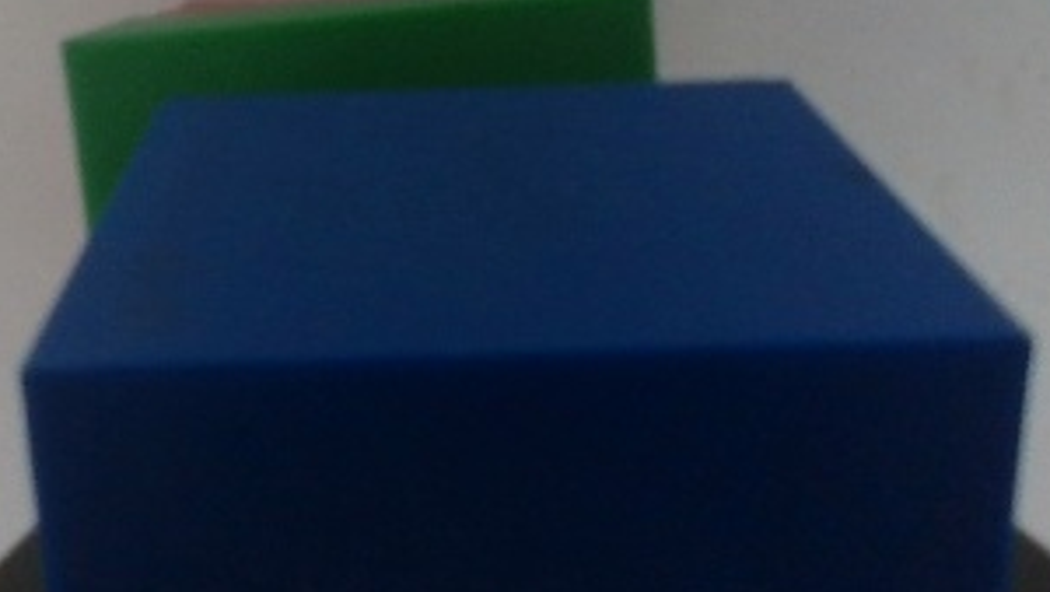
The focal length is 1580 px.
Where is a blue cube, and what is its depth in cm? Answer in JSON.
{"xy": [519, 450], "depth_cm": 9.1}
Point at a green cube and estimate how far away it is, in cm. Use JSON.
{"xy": [365, 64], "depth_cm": 15.0}
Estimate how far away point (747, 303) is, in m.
0.096
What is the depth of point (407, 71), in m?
0.150
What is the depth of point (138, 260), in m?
0.101
